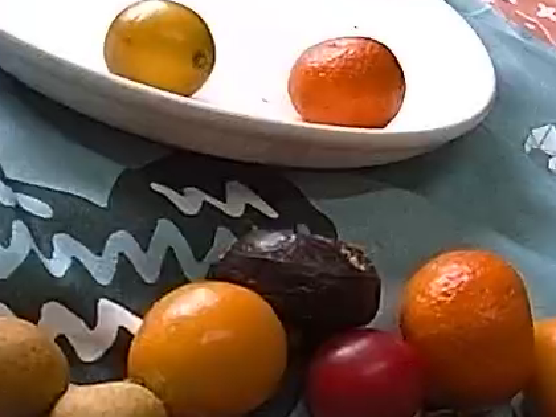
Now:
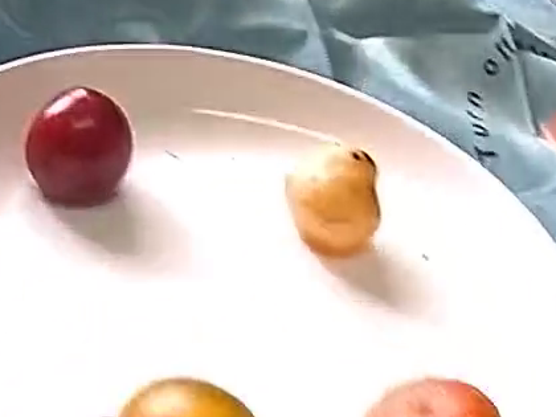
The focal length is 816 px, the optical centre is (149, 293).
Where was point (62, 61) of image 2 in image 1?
out of view
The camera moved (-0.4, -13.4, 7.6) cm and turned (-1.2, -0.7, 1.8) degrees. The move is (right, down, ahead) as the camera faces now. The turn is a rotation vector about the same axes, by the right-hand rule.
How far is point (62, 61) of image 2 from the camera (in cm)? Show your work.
Match in image 1: out of view, so can't triangulate
Depth ≈ 32.1 cm
